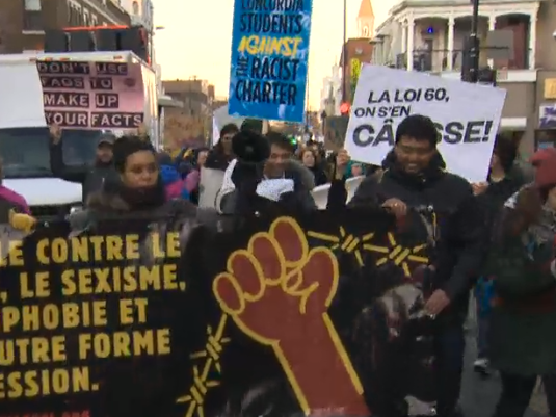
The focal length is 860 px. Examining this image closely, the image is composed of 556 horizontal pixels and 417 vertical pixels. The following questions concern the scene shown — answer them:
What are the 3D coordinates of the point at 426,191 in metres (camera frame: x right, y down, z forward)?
(0.74, -0.08, 4.34)

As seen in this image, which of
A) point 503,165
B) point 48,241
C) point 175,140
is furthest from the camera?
point 175,140

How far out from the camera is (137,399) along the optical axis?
3.82 meters

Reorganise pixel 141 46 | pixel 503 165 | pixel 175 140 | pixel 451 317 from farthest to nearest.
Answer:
pixel 175 140
pixel 141 46
pixel 503 165
pixel 451 317

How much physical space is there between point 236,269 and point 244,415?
68cm

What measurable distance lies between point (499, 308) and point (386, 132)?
2.37 meters

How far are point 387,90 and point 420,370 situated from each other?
9.57ft

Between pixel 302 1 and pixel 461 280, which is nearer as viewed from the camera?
pixel 461 280

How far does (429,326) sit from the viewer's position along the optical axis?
4.18 m

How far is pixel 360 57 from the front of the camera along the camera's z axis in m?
62.4

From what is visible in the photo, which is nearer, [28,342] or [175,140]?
[28,342]

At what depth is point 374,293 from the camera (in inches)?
156

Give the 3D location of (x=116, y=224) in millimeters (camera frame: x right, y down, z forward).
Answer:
(-708, 68, 3765)

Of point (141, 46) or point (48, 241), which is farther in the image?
point (141, 46)

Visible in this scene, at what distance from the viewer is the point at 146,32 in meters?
15.5

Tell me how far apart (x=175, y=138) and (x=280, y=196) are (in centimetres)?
1588

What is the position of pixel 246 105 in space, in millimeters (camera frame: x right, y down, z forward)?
(-292, -959, 8059)

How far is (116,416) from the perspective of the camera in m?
3.81

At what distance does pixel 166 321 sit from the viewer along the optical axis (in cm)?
383

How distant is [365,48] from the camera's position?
65.1 meters

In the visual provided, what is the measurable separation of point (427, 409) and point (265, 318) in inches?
35.9

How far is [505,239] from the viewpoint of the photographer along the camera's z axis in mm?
4246

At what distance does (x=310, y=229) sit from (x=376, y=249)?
12.7 inches
